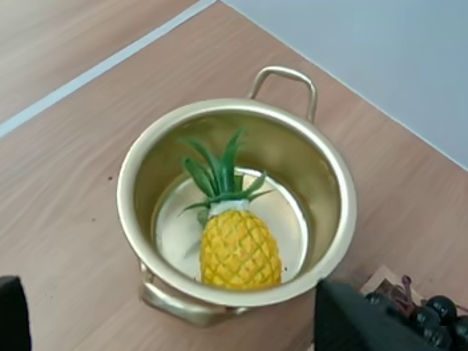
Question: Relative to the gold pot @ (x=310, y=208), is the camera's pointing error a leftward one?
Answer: yes

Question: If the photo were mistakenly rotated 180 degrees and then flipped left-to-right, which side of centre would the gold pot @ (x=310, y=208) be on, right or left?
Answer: right

